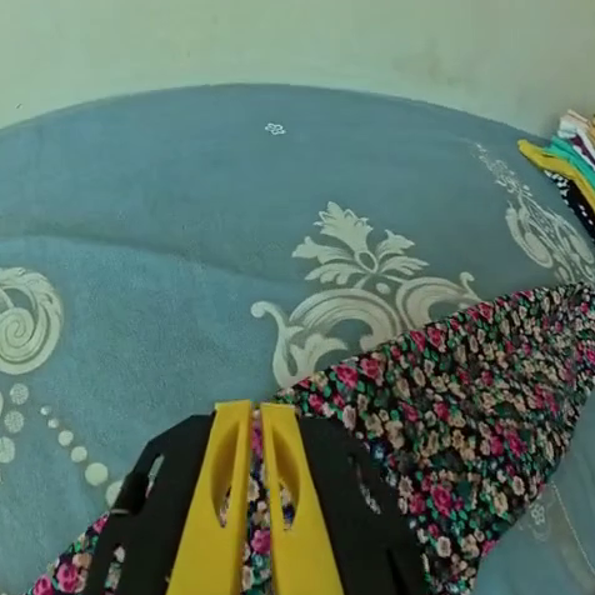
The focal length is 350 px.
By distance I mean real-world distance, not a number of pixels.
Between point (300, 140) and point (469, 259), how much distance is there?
0.33 m

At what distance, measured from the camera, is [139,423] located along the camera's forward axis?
287 mm

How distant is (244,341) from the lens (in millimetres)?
359

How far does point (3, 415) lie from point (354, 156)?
0.62 meters

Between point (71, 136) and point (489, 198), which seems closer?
point (71, 136)

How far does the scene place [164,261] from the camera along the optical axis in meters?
0.39

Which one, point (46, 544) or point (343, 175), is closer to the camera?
point (46, 544)

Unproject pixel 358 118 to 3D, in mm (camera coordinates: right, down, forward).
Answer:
(124, -366, 686)

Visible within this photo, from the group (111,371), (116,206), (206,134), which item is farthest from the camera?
(206,134)

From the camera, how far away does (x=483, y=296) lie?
50.3 centimetres

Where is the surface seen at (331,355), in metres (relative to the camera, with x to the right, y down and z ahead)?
(0.037, 0.061, 0.376)

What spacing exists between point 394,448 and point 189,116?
591 mm

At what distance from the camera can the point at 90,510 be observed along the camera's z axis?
0.756 ft

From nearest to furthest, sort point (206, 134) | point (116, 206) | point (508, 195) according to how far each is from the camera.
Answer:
point (116, 206) < point (206, 134) < point (508, 195)

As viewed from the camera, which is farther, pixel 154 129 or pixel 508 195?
pixel 508 195

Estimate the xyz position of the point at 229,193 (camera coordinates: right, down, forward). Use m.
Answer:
(-0.087, -0.144, 0.475)

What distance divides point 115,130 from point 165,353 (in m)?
0.42

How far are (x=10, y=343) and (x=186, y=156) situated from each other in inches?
13.82

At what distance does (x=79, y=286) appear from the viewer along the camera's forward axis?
35.1cm

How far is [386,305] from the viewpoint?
435mm

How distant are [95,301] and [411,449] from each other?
0.37 meters

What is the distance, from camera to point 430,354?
0.39 metres

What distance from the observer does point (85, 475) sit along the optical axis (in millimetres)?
247
